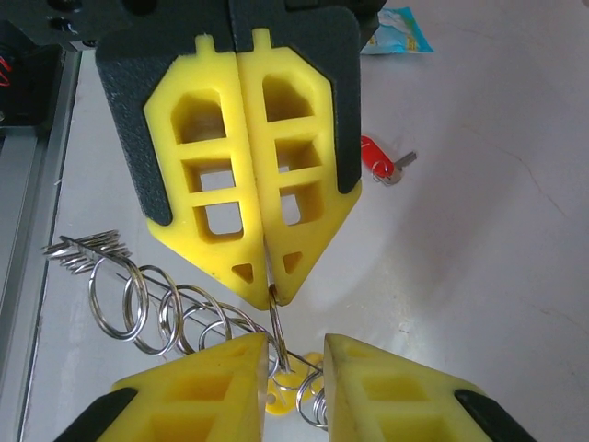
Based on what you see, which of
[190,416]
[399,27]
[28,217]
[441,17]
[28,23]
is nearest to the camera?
[190,416]

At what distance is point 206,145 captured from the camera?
7.7cm

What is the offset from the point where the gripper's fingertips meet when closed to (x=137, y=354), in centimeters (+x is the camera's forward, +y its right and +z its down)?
(11.8, -9.3, 4.5)

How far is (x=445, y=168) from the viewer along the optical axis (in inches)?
13.08

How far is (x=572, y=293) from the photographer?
0.943 feet

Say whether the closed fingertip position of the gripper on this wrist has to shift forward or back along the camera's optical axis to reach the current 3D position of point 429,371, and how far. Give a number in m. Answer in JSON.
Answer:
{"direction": "back", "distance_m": 0.023}

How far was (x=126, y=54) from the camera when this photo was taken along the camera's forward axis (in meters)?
0.070

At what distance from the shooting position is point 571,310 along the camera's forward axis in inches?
10.99

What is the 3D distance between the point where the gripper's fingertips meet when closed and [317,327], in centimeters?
15.0

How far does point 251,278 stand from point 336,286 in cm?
17.2

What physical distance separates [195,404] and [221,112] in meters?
0.058

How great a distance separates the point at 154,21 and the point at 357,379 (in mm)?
79

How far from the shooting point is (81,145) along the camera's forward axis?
27.7 centimetres

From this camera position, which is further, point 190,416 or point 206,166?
point 206,166

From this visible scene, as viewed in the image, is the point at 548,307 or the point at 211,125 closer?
the point at 211,125

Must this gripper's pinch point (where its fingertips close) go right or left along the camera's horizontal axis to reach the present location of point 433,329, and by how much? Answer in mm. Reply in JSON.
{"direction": "right", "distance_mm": 97}

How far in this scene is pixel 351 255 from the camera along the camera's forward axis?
0.270m

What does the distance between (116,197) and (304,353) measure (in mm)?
171

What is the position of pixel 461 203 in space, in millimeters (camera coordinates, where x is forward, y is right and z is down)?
(315, 147, -16)

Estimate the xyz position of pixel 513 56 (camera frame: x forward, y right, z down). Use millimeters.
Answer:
(452, 280, -208)

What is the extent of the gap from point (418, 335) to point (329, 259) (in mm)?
81

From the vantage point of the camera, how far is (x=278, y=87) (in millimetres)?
80

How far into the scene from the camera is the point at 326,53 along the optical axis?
0.077 m

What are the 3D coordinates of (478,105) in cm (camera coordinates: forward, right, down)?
(38.9, 20.1, -12.5)

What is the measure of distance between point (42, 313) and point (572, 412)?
345 millimetres

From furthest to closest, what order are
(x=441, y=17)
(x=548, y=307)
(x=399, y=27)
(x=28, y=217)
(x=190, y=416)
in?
1. (x=441, y=17)
2. (x=399, y=27)
3. (x=548, y=307)
4. (x=28, y=217)
5. (x=190, y=416)

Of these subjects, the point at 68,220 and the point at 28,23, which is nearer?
the point at 28,23
